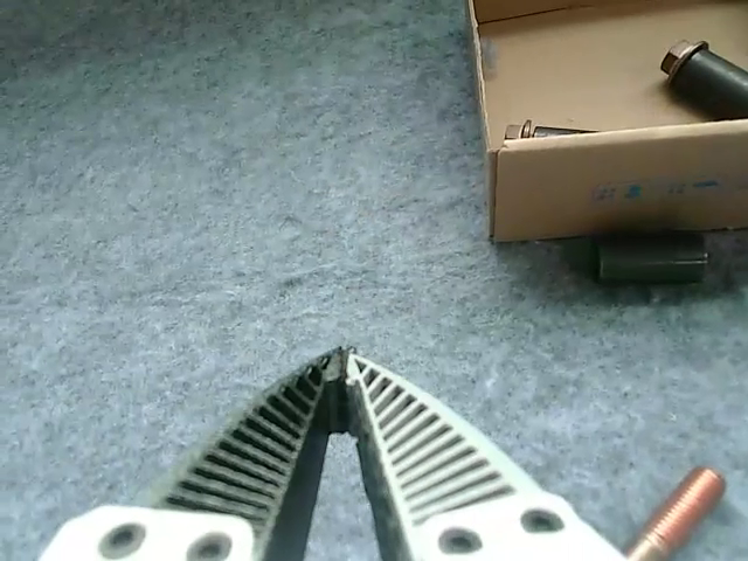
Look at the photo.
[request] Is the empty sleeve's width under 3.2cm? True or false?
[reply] True
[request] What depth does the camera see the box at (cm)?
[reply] 17.6
